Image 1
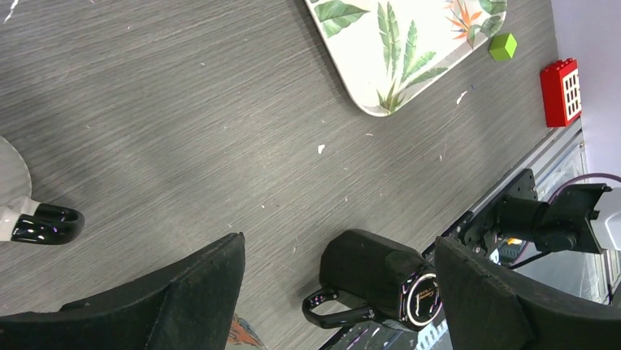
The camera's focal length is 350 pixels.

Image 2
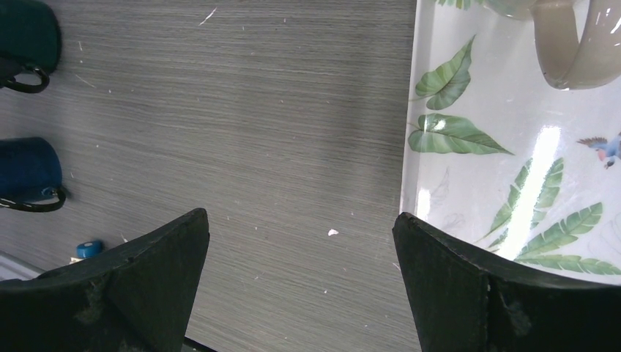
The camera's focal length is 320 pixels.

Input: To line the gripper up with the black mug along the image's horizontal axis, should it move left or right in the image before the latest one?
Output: right
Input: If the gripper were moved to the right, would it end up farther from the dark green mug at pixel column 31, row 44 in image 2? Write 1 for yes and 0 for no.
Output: 1
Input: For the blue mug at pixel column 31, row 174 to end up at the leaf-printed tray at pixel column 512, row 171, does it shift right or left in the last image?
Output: right
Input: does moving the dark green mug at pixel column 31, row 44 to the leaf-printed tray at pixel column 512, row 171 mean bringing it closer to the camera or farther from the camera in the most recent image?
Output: closer
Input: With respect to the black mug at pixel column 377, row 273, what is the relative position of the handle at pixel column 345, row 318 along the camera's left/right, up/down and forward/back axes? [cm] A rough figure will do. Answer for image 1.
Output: left: 3, then down: 4, then back: 0
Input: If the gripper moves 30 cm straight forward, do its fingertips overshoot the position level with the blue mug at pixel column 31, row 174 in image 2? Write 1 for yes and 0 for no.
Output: 1
